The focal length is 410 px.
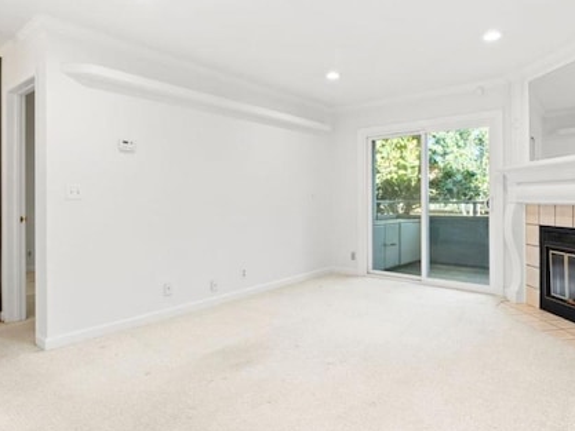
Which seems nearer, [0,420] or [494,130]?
[0,420]

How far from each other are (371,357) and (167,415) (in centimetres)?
135

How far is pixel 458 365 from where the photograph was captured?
265 centimetres

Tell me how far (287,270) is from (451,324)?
222cm

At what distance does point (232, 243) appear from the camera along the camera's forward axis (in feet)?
14.7

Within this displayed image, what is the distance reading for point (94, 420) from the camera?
86.4 inches

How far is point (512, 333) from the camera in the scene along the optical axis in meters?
3.19

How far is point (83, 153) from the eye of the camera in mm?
3348

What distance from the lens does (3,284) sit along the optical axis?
13.1ft

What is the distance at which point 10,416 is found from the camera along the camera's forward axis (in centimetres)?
228

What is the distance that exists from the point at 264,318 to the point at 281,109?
102 inches

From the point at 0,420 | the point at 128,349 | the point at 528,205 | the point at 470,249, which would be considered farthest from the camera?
the point at 470,249

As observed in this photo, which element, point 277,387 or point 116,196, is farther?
point 116,196

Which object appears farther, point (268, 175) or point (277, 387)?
point (268, 175)

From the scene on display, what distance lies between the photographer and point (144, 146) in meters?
3.71

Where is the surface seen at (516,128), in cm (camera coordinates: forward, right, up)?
(404, 242, 92)

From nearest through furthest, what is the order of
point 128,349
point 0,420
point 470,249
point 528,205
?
point 0,420 < point 128,349 < point 528,205 < point 470,249

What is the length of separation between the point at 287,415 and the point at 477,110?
384 centimetres

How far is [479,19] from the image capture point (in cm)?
281

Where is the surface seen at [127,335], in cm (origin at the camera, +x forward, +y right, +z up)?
(347, -127, -95)

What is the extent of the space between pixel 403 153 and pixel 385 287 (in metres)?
1.78

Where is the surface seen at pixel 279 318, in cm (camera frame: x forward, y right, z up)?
(378, -6, -93)

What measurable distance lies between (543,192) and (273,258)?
2.99 meters
